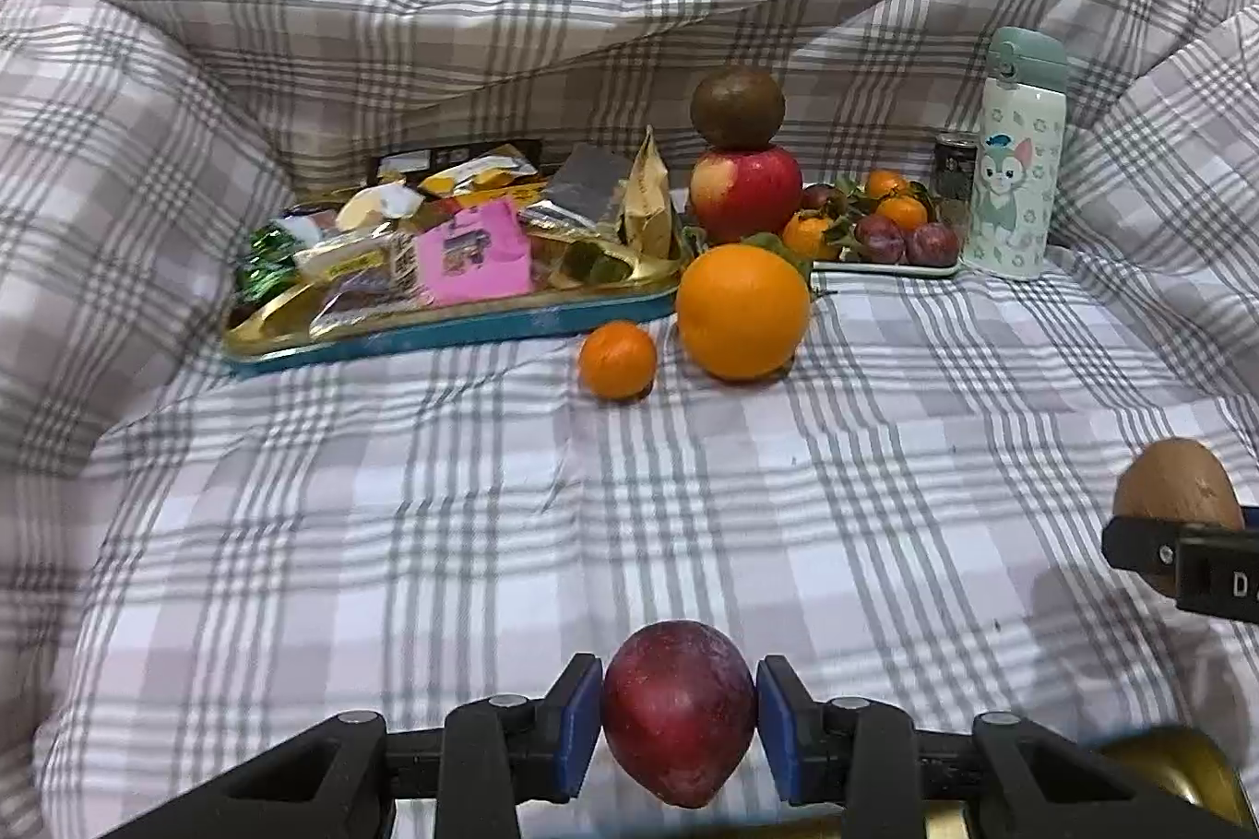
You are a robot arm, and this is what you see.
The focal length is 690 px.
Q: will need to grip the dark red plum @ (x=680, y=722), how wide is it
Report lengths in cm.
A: 3.5 centimeters
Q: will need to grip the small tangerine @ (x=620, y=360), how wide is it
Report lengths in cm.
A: 4.1 centimeters
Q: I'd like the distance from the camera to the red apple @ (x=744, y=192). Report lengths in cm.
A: 40.3 centimeters
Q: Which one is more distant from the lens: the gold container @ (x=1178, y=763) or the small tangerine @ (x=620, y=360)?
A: the small tangerine
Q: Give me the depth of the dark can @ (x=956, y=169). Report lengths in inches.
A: 18.2 inches
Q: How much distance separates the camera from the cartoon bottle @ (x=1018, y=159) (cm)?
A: 39.7 centimeters
